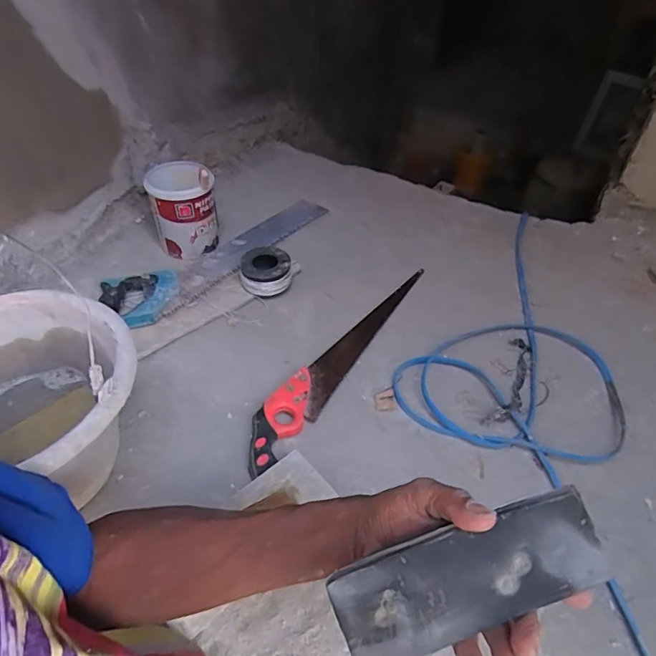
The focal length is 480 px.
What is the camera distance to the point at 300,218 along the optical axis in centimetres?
97.2

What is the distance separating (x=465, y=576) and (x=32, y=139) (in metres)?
0.746

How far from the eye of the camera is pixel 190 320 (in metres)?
0.729

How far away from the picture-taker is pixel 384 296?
0.808 m

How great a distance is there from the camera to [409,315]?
0.783 m

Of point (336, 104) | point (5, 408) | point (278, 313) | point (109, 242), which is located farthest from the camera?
point (336, 104)

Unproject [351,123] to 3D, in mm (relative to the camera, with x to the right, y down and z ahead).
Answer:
(73, -640, 1488)

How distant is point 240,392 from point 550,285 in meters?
0.586

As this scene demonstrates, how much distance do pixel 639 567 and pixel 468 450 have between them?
21.0 centimetres

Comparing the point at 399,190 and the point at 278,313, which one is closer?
the point at 278,313

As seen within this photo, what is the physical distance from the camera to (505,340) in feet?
2.474

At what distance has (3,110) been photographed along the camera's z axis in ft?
2.038

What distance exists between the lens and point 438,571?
0.923 feet

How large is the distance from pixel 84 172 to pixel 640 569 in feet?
2.969

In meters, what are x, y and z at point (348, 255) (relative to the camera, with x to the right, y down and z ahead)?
(0.038, -0.136, 0.889)

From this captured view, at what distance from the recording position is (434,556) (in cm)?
28.2

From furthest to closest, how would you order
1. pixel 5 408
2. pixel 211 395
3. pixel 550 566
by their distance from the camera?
pixel 211 395 > pixel 5 408 > pixel 550 566

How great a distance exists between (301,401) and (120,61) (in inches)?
23.98

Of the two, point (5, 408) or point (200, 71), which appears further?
point (200, 71)

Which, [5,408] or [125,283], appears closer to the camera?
[5,408]

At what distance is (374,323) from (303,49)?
834mm

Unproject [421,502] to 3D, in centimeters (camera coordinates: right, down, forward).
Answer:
(6.0, 11.3, 30.7)

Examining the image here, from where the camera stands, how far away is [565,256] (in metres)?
0.927
